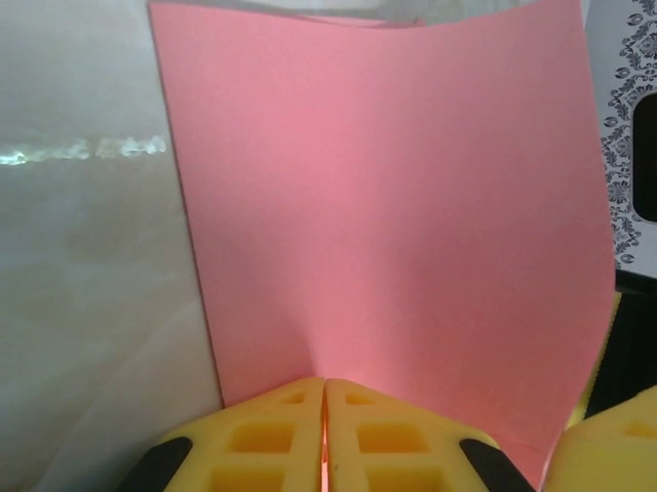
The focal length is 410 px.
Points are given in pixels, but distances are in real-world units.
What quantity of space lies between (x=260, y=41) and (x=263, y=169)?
0.021m

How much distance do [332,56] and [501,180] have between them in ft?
0.229

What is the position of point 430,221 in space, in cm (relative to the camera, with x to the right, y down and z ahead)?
(3.1, -0.8, 11.4)

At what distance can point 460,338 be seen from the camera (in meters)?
0.118

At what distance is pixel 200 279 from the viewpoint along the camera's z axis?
0.067m

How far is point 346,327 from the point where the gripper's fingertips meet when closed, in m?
0.017

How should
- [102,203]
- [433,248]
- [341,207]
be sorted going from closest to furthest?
1. [102,203]
2. [341,207]
3. [433,248]

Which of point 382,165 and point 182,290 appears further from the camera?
point 382,165

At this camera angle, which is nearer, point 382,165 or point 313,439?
point 313,439

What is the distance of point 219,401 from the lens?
0.077 metres

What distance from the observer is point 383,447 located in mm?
72

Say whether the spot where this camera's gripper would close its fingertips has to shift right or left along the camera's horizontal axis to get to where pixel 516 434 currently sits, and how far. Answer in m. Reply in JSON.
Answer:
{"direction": "right", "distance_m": 0.054}

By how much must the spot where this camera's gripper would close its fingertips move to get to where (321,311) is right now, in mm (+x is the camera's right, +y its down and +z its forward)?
(-1, -20, 0)

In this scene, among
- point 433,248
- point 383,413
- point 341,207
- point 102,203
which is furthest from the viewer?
point 433,248

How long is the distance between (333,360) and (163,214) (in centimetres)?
5.8

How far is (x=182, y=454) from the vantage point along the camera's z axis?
2.32 inches

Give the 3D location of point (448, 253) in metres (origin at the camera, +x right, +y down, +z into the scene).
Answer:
(0.036, 0.001, 0.116)

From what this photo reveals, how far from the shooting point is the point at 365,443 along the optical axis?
71 millimetres

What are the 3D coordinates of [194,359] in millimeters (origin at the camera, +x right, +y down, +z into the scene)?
(-22, 19, 70)

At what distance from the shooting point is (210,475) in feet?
0.186

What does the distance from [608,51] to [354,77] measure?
22.88 inches

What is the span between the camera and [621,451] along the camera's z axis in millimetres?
60

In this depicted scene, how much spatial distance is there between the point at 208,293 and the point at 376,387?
2.44 inches

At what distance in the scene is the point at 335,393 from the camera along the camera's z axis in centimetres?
8.0

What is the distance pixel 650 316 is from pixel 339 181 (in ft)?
0.318

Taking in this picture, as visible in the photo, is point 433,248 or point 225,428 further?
point 433,248

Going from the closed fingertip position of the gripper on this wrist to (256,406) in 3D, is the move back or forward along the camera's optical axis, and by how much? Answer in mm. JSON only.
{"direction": "back", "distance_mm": 19}
